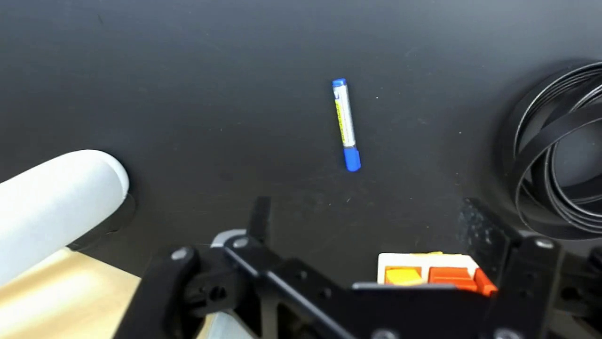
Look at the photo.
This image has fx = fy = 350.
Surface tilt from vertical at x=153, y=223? 90 degrees
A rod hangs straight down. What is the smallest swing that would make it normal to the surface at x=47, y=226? 90 degrees
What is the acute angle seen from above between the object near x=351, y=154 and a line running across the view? 77 degrees
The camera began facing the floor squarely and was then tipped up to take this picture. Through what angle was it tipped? 25 degrees
